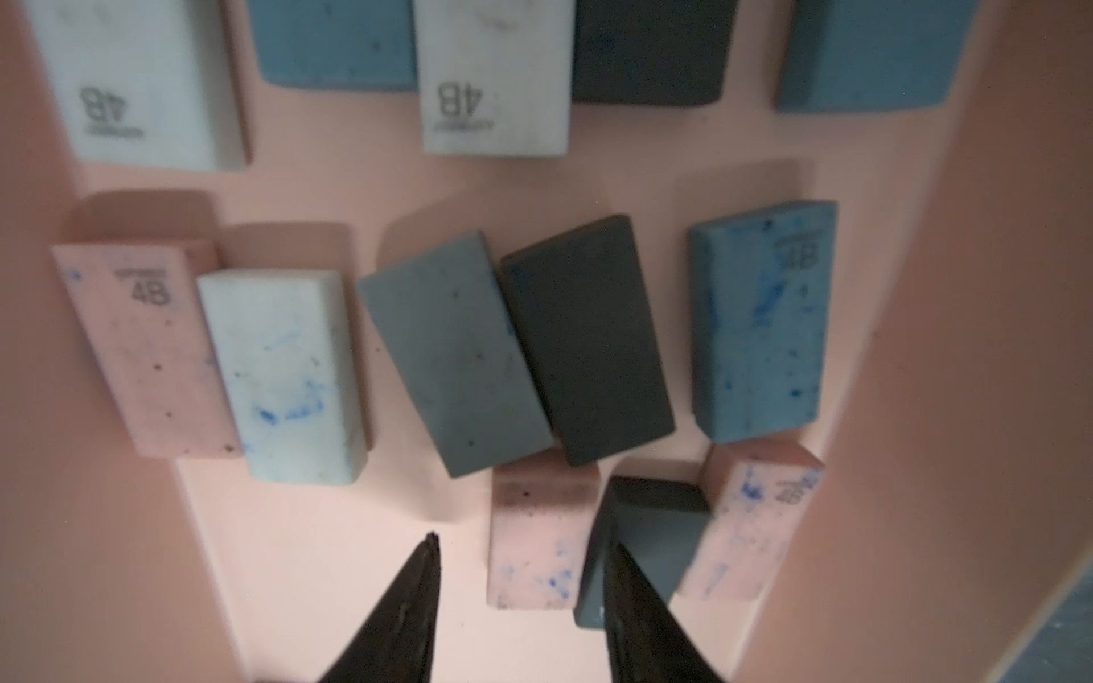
Question: If the image is given a quarter turn clockwise, would the blue eraser at (760, 254) end up below or above the pink eraser at (131, 283)?
[A] below
[B] above
Answer: A

Question: Is the pink eraser at (131, 283)'s pixel column index in the image higher than the blue eraser at (760, 254)'s?
[A] no
[B] yes
Answer: A

